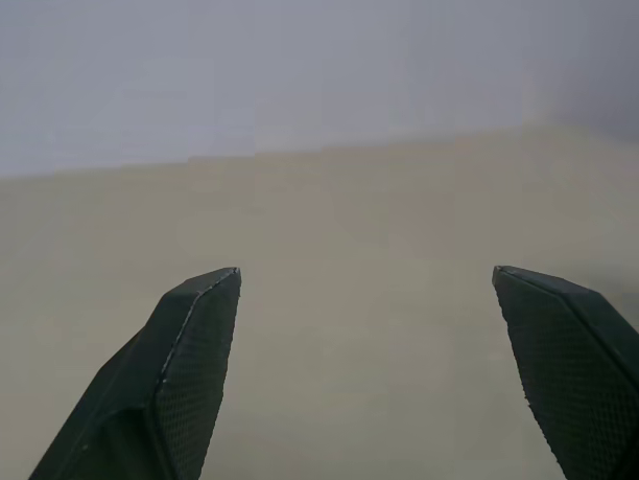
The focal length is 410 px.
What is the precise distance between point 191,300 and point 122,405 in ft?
0.069

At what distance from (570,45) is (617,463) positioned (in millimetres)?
1059

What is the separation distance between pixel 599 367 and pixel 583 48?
1074 mm

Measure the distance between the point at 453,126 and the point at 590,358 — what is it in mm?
881

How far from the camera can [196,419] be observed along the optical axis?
0.227 feet

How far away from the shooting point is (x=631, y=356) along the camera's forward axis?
61mm

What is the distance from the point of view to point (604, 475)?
2.46 inches

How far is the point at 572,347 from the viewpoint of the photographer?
2.75 inches

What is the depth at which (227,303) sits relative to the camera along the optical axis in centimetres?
9.0

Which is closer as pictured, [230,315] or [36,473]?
[36,473]

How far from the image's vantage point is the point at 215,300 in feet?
0.270

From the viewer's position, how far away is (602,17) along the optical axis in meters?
0.874

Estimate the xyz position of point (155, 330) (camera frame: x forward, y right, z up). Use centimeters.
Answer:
(6.7, -2.7, -1.5)

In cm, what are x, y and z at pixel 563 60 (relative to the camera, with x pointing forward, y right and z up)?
(88.4, 53.1, 39.2)

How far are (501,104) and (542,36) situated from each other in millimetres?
159

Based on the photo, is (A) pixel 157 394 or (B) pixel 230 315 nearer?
(A) pixel 157 394

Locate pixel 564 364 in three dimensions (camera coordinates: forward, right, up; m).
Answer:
(0.072, 0.044, -0.022)

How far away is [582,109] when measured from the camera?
3.059 feet

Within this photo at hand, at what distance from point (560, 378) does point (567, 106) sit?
1.046 meters

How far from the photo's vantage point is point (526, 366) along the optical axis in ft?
0.283
